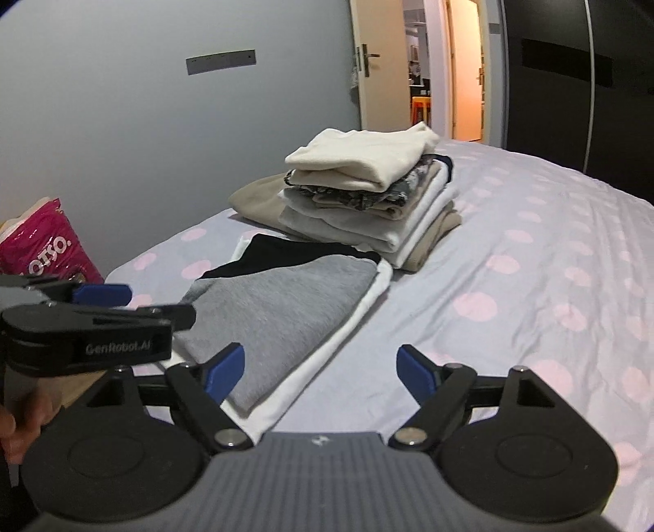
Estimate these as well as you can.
[request] From the camera, how far is the spot at pixel (x=221, y=237)? (in feet)
[reply] Estimated at 2.4 ft.
[request] depth of the spot at pixel (x=493, y=382)
(in feet)
[reply] 0.3 ft from the camera.
[request] What distance separates the spot at pixel (x=222, y=77) from the spot at pixel (x=390, y=38)? (in feet)
[reply] Approximately 5.7 ft.
[request] What's the as-the-crow-flies distance from the spot at pixel (x=493, y=382) to the spot at pixel (x=435, y=89)? (in feet)
[reply] It's about 14.7 ft.
